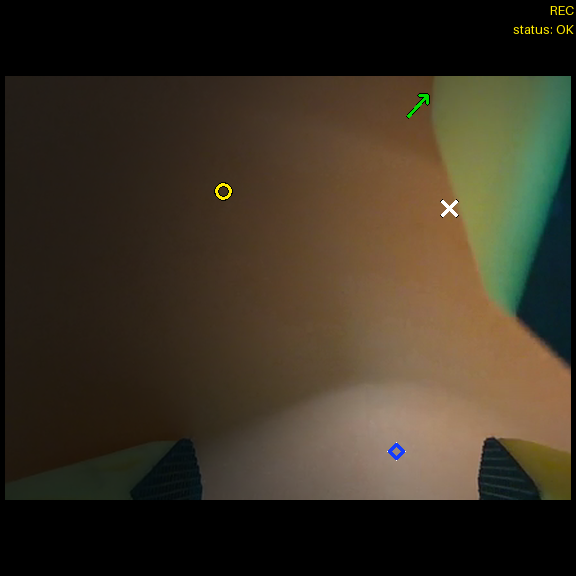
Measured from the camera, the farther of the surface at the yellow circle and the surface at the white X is the surface at the white X.
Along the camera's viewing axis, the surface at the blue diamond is 12 cm out.
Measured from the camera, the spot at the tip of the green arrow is 10 cm away.
